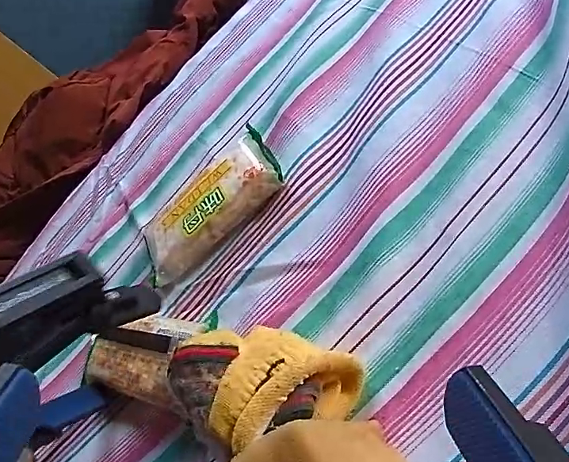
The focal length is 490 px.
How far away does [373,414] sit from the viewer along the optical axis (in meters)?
0.195

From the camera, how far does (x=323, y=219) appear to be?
26.1cm

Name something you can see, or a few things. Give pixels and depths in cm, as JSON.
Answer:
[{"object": "yellow sock", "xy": [284, 383], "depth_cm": 17.9}]

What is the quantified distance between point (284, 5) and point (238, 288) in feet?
0.815

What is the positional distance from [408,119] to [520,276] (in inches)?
4.32

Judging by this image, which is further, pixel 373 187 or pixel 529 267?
pixel 373 187

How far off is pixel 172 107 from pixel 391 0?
20.2 centimetres

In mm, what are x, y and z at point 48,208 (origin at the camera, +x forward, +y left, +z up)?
(511, 267, 25)

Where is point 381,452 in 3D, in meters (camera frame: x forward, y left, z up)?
(0.163, -0.037, -0.080)

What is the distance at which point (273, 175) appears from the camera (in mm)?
278

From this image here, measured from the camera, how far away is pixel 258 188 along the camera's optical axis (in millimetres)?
281

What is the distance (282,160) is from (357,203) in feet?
0.219

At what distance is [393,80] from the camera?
274 mm

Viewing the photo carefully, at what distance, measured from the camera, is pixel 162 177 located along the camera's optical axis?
1.204 ft

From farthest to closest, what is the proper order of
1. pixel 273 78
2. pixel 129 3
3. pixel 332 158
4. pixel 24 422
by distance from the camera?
pixel 129 3 > pixel 273 78 > pixel 332 158 > pixel 24 422

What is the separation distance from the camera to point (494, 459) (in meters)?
0.087

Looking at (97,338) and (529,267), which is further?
(97,338)

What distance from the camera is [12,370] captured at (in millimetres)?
97
